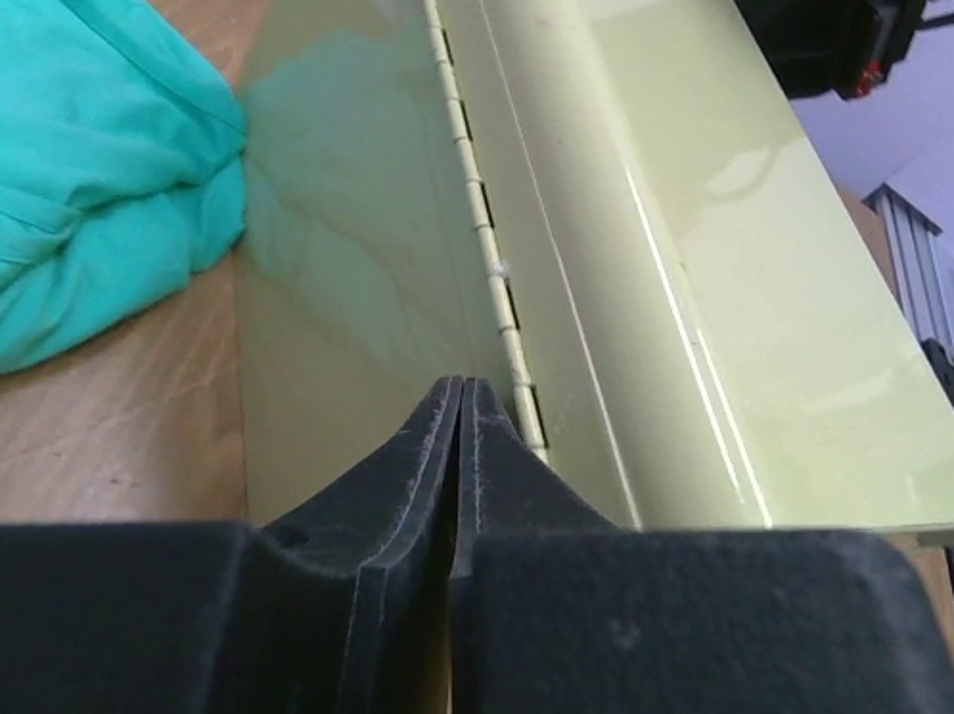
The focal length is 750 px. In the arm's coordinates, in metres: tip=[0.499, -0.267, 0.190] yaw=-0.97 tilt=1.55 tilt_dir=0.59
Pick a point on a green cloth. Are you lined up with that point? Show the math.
Green cloth: at (60, 184)
Where the gripper would land, going straight down: (238, 603)
Error right in the image ≈ -0.098 m
Error up in the image ≈ 0.108 m
Image right, in the arm's axes = (cos(yaw), sin(yaw)) = (cos(-0.97), sin(-0.97)) = (0.565, -0.825)
Image up, in the arm's axes = (-sin(yaw), cos(yaw)) = (0.825, 0.565)
Move = error right × image right + error up × image up = -0.098 × (0.565, -0.825) + 0.108 × (0.825, 0.565) = (0.034, 0.142) m
Target = tip + move = (0.499, -0.267) + (0.034, 0.142) = (0.533, -0.125) m
Distance to move = √(0.034² + 0.142²) = 0.146 m
Lined up (within 0.02 m)? 0.146 ≥ 0.02, so no
